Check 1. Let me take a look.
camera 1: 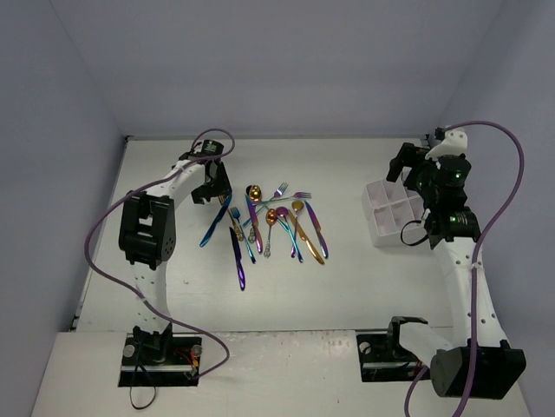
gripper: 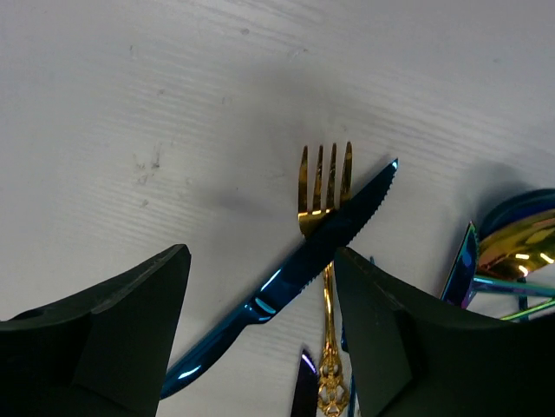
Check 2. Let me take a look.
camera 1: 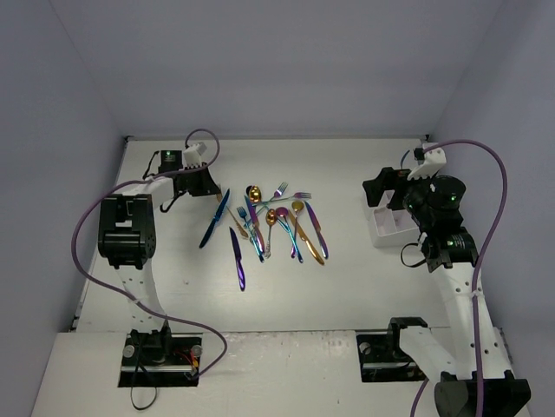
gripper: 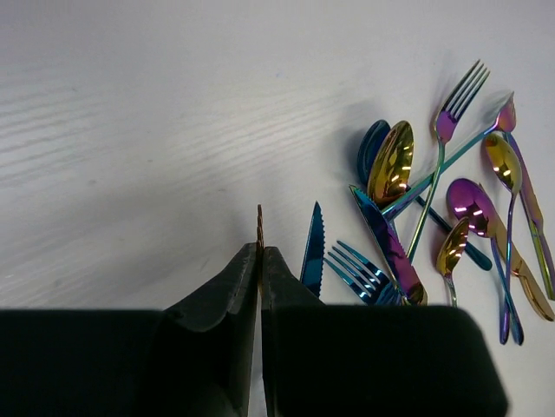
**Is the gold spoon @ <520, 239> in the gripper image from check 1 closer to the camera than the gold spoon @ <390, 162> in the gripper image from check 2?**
yes

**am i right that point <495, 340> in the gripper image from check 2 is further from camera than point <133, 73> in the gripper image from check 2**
yes

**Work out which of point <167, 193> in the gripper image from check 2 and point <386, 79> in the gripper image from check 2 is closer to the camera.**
point <167, 193> in the gripper image from check 2

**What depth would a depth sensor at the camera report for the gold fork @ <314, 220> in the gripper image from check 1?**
~177 millimetres

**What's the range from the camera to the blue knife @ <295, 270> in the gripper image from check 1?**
~186 millimetres

